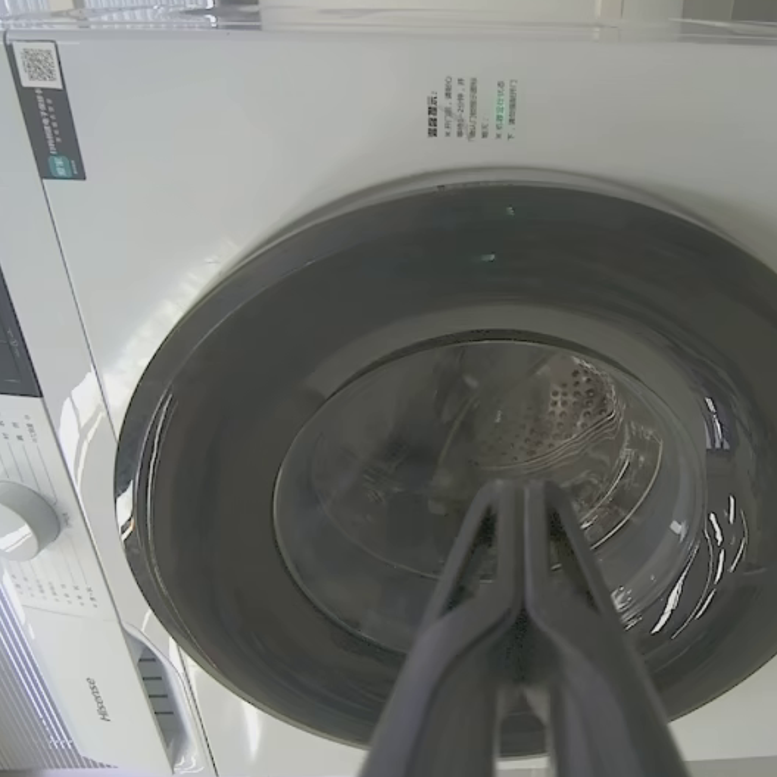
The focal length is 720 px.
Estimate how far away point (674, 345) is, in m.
0.389
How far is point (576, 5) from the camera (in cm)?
106.1
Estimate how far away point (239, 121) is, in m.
0.353
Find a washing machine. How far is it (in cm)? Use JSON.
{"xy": [343, 264], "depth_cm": 33.8}
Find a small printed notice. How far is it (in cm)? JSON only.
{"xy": [467, 102], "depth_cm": 35.4}
